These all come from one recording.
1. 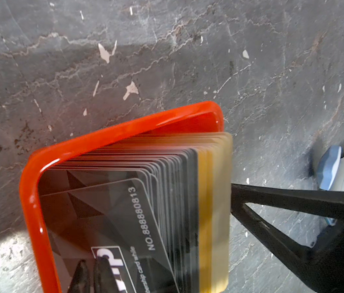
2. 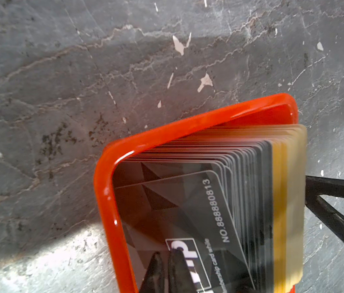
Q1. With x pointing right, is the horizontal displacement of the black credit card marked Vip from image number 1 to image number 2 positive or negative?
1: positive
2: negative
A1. 1

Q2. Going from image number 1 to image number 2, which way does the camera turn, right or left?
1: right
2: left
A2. 2

